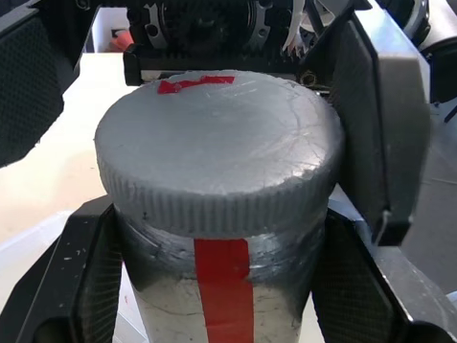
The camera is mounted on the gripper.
Prompt: Would the grey lid at [237, 160] make it through a 9cm-wide passage? True or false?
Response: true

